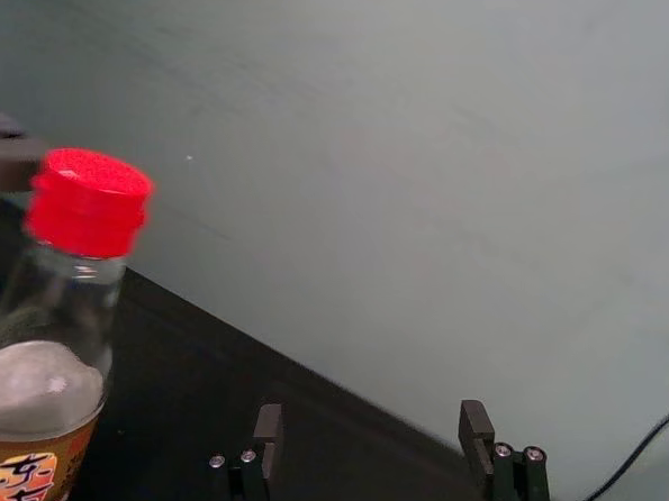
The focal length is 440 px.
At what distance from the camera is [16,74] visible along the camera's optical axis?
715 millimetres

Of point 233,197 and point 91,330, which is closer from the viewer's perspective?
point 91,330

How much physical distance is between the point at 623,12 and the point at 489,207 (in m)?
0.286

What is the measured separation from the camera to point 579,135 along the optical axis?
588mm

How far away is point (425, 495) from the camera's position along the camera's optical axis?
0.325 meters

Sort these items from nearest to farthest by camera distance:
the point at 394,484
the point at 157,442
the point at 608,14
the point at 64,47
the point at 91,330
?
the point at 91,330, the point at 157,442, the point at 394,484, the point at 608,14, the point at 64,47

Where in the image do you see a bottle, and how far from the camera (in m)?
(79,275), 0.134 m

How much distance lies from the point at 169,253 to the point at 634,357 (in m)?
0.747

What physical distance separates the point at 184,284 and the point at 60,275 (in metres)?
0.641

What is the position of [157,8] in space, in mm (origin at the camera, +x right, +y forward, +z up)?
(-258, 649, 355)

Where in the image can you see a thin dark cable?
[644, 444]

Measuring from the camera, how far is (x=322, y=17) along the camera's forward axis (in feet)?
2.004

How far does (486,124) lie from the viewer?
23.85 inches

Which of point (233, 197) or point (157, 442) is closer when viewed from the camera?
point (157, 442)

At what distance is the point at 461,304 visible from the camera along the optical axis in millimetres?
676

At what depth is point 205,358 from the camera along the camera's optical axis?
1.148 ft

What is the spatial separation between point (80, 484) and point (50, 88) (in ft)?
2.292

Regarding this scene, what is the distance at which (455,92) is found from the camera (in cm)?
60.3

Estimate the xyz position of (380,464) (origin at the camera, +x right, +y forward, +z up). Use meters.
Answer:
(0.035, 0.333, -0.163)
